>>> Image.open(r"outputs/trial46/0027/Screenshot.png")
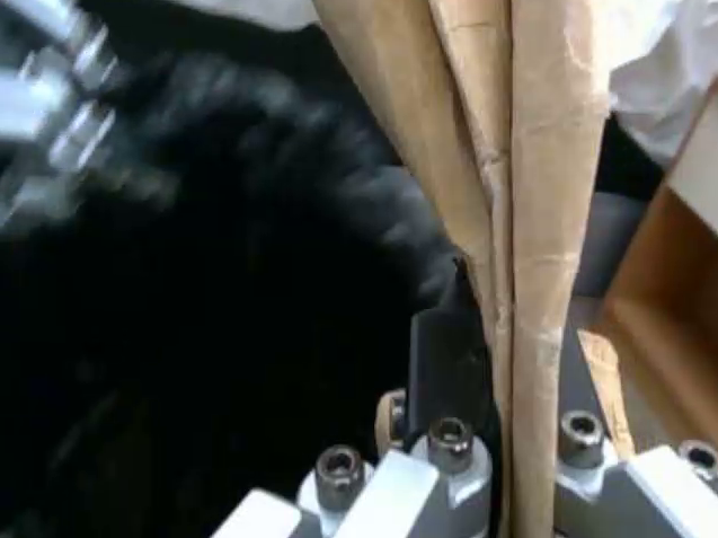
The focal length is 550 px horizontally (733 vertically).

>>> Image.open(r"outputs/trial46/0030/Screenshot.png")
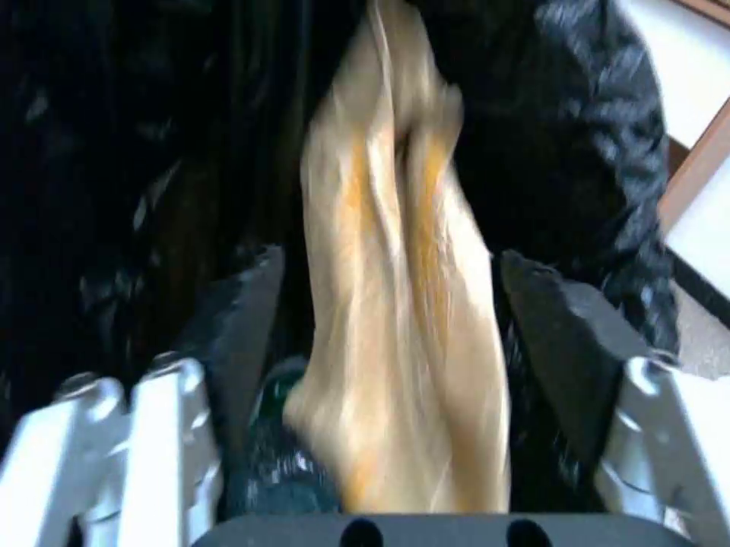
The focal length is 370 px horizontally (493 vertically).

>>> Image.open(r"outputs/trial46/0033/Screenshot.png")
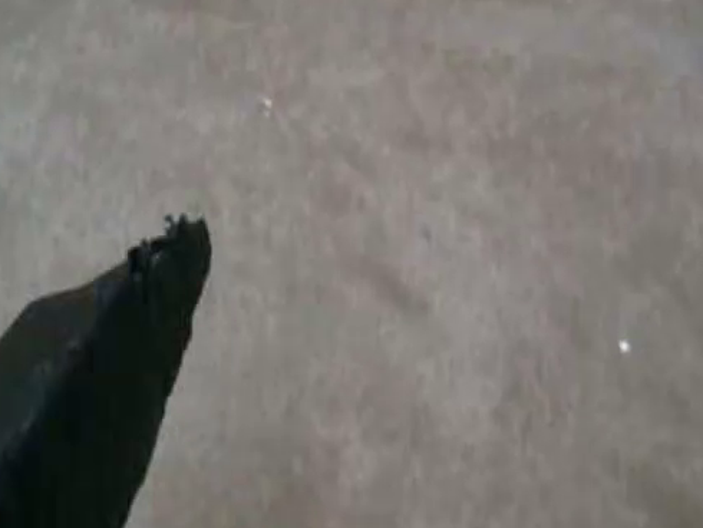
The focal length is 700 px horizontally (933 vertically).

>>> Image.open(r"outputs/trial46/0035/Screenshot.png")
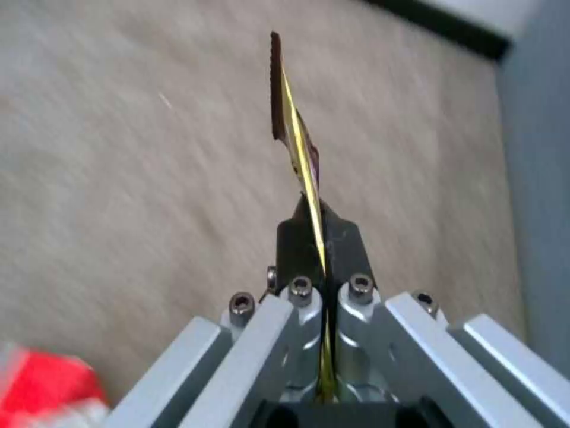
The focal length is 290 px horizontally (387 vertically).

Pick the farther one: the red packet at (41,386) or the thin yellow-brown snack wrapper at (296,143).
the red packet

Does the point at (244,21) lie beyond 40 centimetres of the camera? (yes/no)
yes

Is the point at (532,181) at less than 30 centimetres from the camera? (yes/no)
no

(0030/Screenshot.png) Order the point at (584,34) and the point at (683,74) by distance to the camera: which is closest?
the point at (584,34)

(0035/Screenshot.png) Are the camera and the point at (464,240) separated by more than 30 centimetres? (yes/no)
yes

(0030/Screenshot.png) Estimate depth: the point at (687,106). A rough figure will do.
70 centimetres

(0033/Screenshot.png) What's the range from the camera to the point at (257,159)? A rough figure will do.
56 centimetres

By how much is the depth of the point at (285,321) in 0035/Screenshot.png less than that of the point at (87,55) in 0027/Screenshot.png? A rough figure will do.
15 centimetres

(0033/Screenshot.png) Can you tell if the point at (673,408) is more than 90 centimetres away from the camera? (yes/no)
no

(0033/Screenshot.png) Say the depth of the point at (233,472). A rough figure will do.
45 centimetres

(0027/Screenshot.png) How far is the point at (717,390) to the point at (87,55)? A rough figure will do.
109 centimetres

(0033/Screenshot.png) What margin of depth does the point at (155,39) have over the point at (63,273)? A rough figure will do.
11 centimetres

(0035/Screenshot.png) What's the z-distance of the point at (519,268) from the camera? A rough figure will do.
42 centimetres

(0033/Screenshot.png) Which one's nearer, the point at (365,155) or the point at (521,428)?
the point at (521,428)

